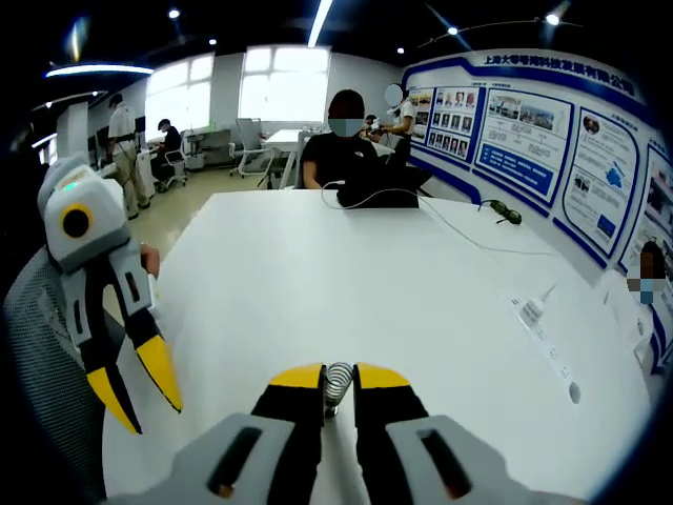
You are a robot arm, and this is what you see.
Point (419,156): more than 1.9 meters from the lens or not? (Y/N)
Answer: Y
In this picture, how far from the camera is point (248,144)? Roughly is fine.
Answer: 1.8 meters or so.
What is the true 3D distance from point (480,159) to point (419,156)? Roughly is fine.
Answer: Close to 1.5 meters.
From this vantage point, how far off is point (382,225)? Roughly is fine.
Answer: 0.5 meters from the camera.
